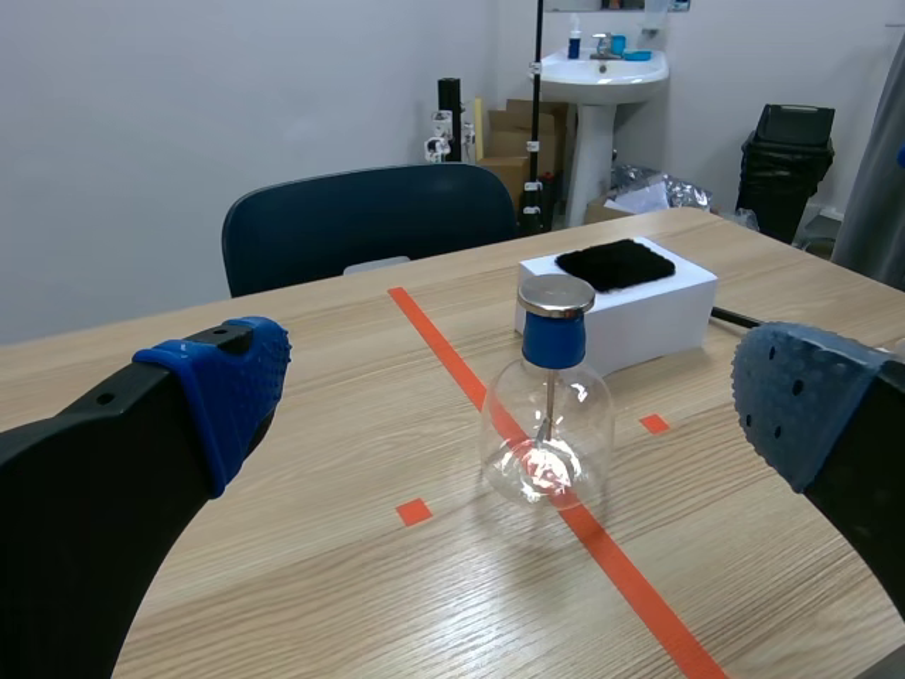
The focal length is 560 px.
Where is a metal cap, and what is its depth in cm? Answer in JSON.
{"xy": [555, 296], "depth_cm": 33.6}
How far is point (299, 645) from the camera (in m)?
0.32
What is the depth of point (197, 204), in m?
1.32
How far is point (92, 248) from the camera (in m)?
1.16
